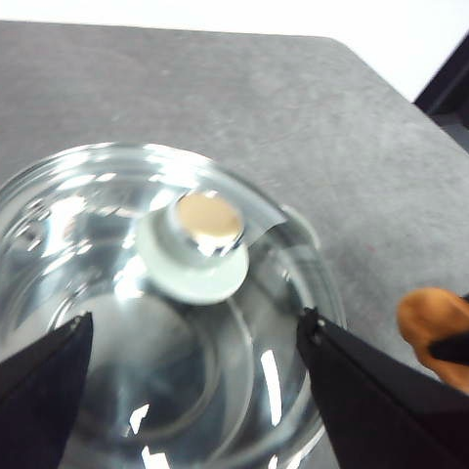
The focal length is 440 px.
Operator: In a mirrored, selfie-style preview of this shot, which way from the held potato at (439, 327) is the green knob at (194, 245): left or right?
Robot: right
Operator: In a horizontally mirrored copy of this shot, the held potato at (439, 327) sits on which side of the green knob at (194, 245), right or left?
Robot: left
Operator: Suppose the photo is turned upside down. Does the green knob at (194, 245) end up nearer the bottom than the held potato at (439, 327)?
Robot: yes
